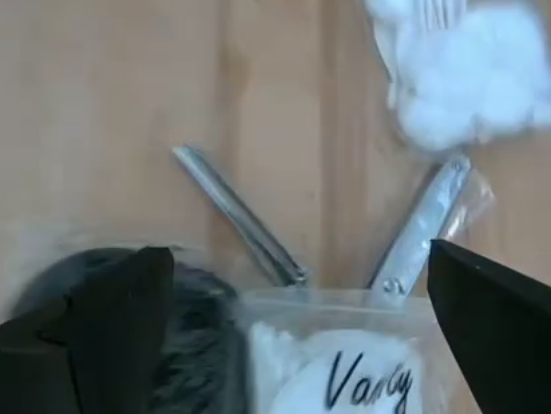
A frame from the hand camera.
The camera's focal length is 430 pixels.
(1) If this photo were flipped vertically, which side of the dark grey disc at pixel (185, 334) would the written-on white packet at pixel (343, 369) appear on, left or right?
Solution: right
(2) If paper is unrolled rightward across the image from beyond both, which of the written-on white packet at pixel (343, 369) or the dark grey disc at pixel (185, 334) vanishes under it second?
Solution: the written-on white packet
